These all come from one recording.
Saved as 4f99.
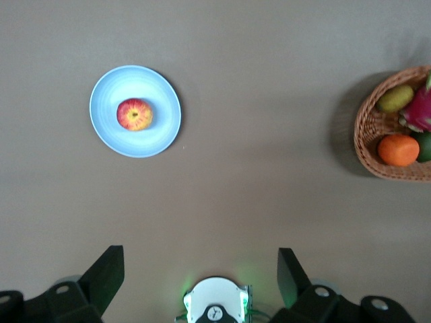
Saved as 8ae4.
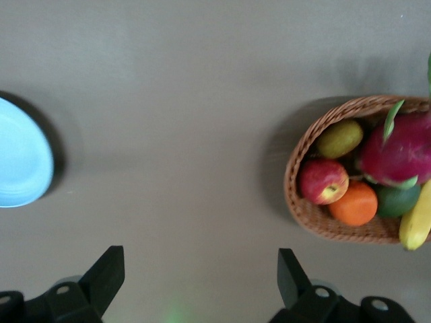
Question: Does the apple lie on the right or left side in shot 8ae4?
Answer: right

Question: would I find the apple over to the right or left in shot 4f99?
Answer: left

